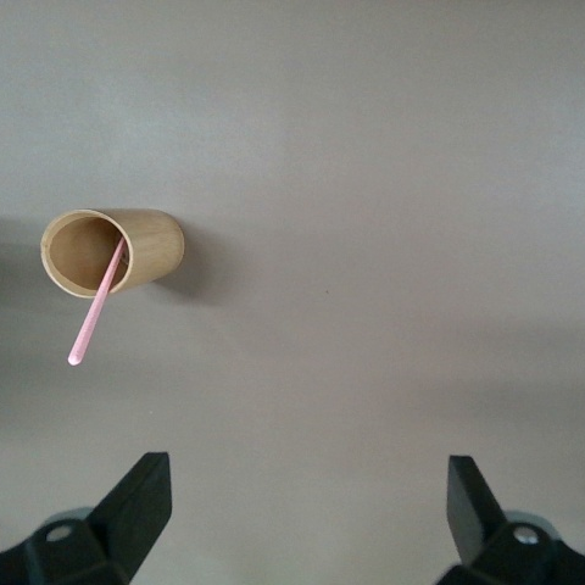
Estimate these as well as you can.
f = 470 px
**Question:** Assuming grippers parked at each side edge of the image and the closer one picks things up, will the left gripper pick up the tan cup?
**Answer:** yes

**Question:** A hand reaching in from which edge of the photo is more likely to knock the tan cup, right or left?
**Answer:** left

